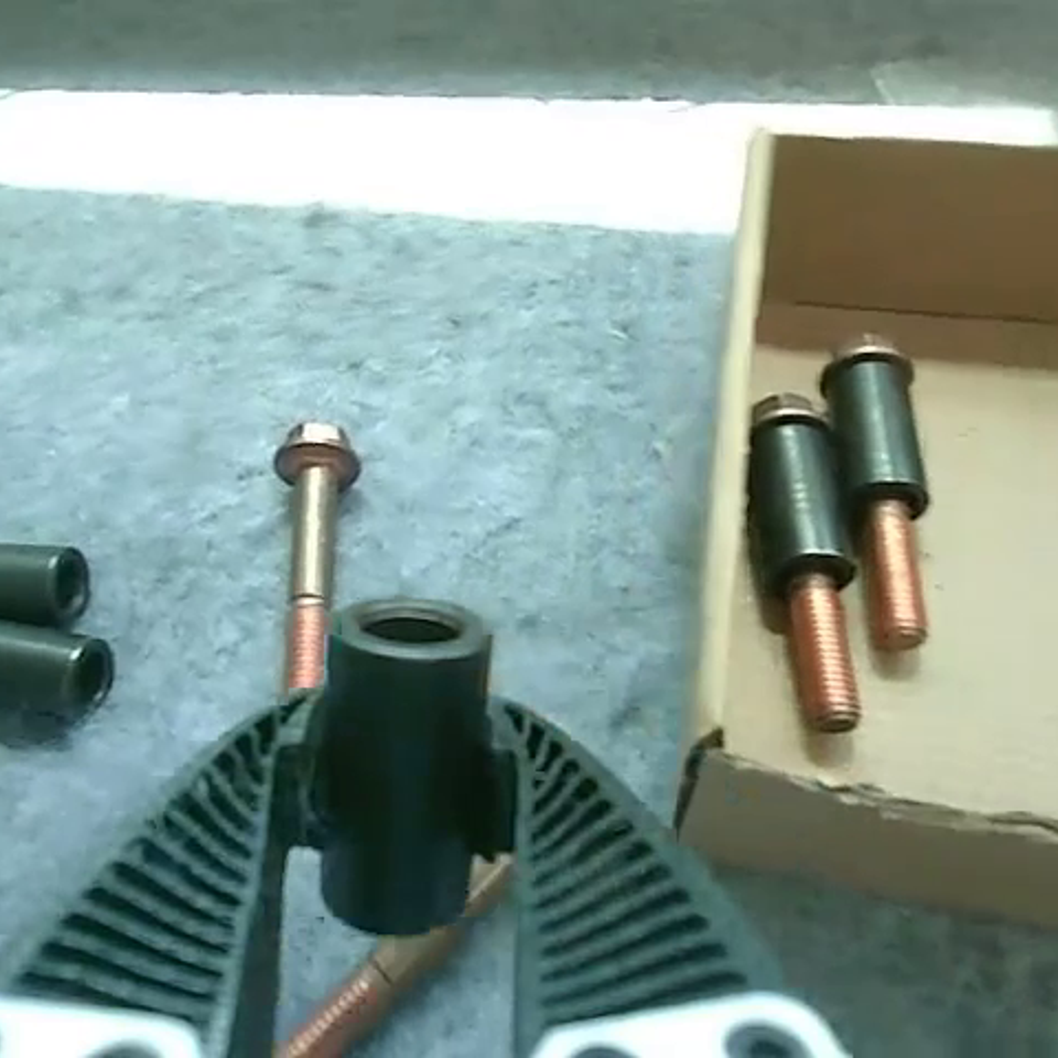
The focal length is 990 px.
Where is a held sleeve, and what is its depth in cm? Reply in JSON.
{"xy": [408, 662], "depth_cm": 10.9}
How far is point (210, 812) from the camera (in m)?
0.101
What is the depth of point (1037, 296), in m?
0.245
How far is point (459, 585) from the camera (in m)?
0.222
